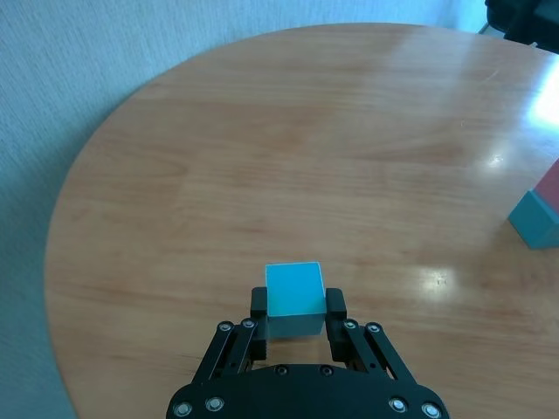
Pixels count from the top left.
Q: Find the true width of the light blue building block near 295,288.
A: approx. 1.1in
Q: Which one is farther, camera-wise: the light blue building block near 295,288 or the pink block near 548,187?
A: the pink block
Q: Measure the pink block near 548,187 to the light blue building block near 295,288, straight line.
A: approx. 7.1in
